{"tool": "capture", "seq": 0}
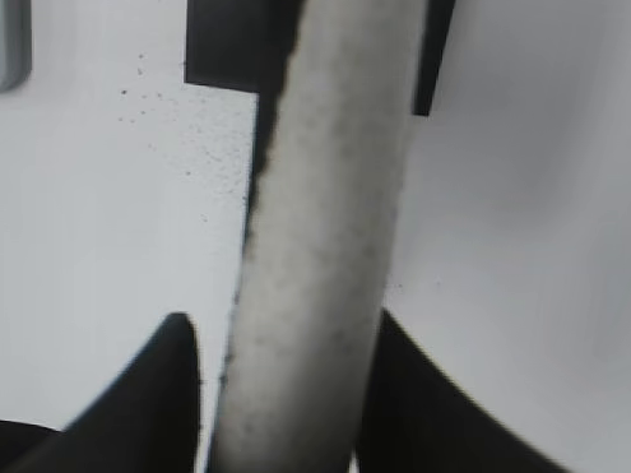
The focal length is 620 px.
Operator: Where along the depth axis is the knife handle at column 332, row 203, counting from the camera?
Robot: 2.6 inches.
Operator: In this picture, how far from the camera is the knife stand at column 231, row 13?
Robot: 7.3 inches.
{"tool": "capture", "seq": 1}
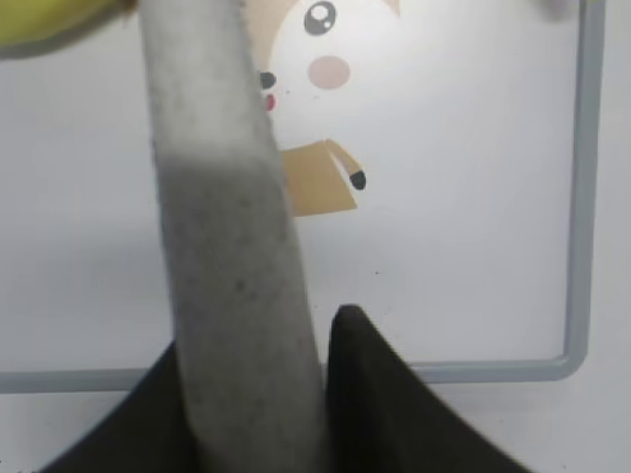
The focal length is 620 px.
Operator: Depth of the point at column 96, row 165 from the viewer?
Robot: 8.2 inches.
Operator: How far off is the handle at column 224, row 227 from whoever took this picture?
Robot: 3.0 inches.
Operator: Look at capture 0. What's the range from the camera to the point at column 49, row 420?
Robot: 10.6 inches.
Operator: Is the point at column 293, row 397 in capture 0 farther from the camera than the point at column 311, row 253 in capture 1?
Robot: No.
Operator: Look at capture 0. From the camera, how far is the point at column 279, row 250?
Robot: 2.7 inches.
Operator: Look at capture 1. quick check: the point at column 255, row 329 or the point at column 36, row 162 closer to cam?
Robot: The point at column 255, row 329.
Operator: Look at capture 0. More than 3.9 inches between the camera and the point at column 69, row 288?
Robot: Yes.
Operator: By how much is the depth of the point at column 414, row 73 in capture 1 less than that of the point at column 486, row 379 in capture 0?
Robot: 2.1 inches.
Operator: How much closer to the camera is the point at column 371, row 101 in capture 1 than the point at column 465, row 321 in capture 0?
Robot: 1.5 inches.
